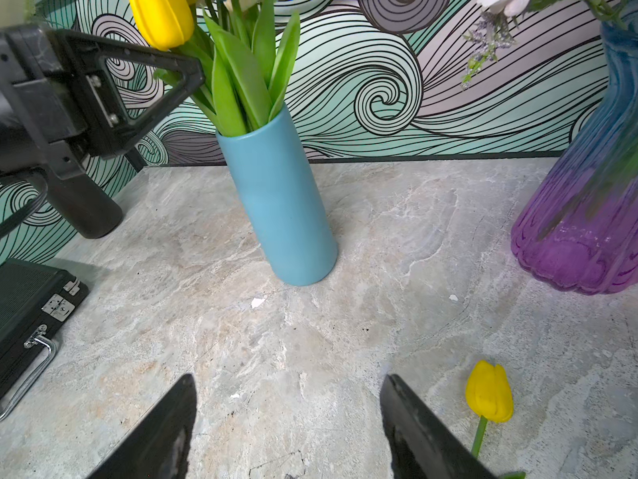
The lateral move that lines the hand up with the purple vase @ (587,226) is 27 cm to the right.
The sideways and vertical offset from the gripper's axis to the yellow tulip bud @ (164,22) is 8 cm to the left and 13 cm up.
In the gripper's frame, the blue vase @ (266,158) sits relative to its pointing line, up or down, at 4 cm up.
